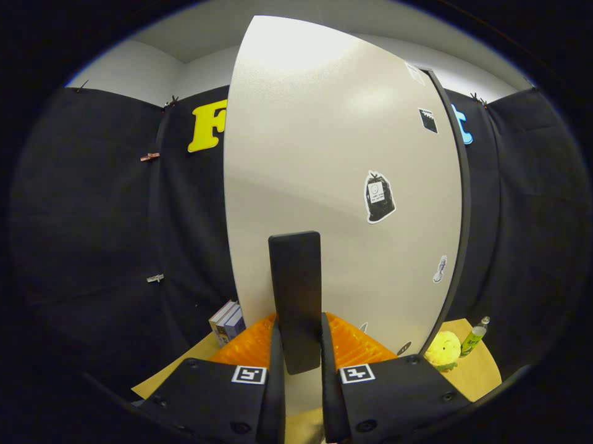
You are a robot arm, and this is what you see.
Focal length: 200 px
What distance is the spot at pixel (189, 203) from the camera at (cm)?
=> 79.0 centimeters
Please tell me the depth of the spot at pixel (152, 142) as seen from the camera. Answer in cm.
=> 76.2 centimeters
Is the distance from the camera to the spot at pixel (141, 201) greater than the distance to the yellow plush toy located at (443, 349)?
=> yes
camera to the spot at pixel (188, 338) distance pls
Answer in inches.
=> 32.9 inches
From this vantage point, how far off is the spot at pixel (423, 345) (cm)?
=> 29.0 centimeters
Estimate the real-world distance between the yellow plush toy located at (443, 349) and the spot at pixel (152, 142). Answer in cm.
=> 155.1 centimeters
